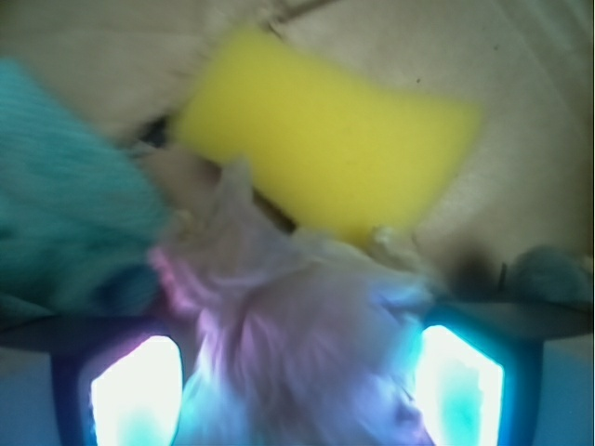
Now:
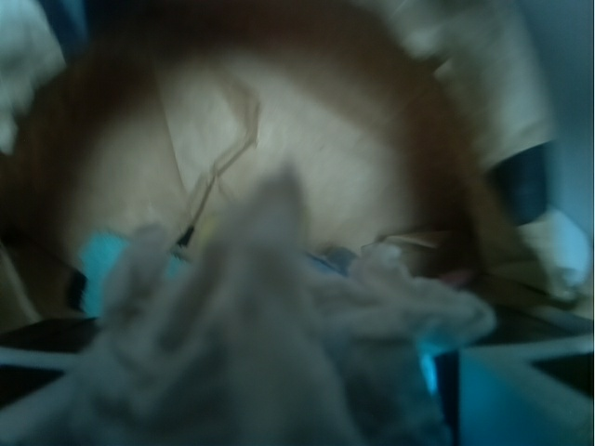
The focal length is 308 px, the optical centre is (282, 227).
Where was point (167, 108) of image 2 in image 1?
out of view
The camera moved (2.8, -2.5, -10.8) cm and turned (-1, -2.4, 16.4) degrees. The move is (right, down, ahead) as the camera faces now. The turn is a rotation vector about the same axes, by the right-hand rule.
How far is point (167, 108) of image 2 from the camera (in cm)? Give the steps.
Same point in image 1: out of view, so can't triangulate
Estimated depth ≈ 17.2 cm
